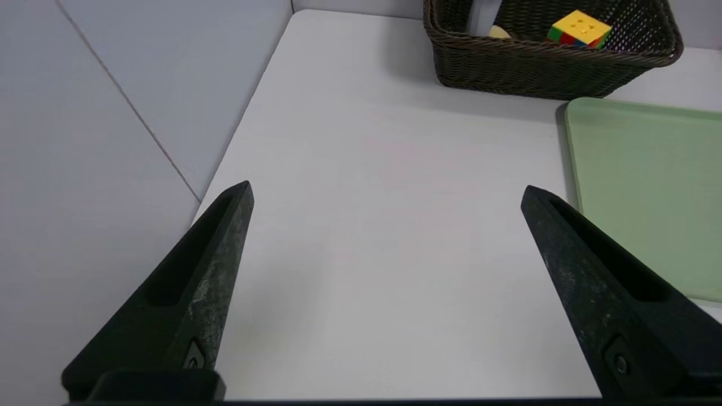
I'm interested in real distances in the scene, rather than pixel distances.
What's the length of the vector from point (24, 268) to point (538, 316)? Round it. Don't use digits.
Forty centimetres.

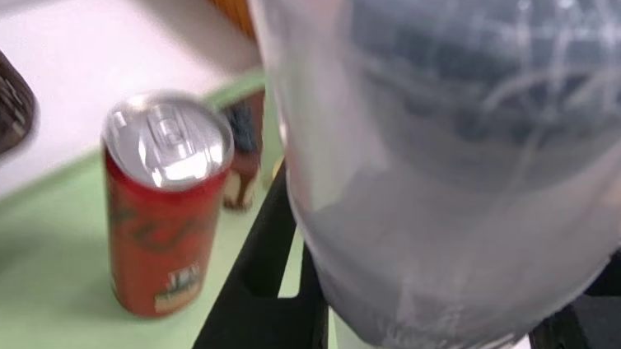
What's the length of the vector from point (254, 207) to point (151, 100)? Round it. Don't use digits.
Seventeen centimetres.

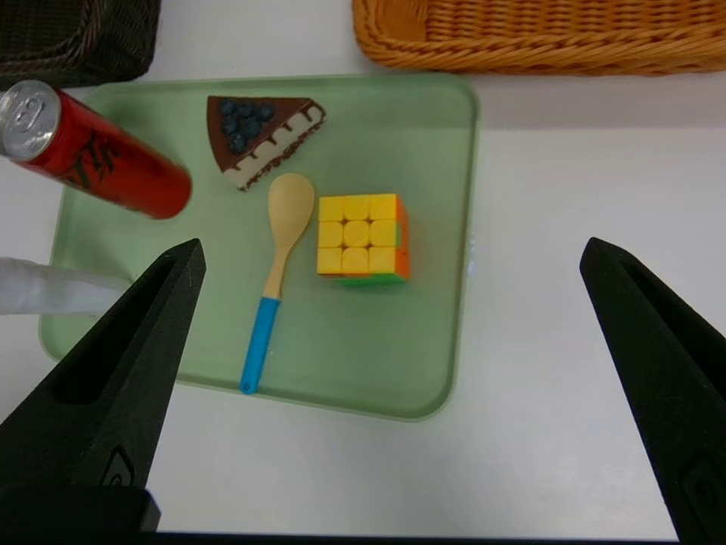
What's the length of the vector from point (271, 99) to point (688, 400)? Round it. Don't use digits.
Thirty-seven centimetres.

